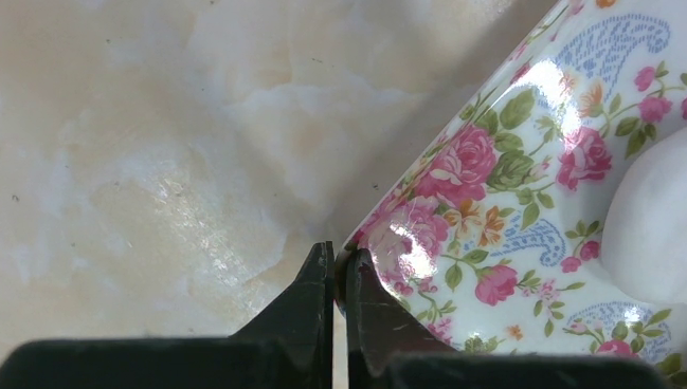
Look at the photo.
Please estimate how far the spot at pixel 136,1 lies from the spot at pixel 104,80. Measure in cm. Somewhere around 2.5 cm.
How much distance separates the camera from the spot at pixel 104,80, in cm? It's 13.5 cm away.
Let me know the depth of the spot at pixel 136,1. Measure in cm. Around 12.8 cm.
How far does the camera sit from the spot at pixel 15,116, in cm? About 13.7 cm.
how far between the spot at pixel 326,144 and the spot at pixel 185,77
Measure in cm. roughly 4.6 cm
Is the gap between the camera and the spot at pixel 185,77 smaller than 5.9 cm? no
